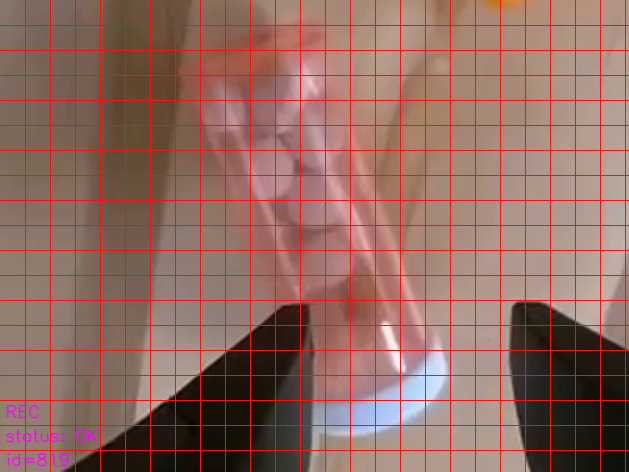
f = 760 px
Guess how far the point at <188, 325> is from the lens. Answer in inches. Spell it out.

five inches

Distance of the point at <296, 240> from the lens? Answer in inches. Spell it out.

five inches

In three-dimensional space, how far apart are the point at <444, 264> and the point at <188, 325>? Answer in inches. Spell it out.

two inches

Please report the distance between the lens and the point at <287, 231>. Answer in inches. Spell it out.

five inches

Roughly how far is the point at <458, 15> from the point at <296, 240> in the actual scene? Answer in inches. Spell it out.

two inches

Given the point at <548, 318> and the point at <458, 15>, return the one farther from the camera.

the point at <458, 15>

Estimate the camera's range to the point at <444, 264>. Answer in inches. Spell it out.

six inches

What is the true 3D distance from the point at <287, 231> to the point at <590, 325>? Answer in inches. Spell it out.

three inches

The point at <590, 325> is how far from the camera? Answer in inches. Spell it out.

six inches

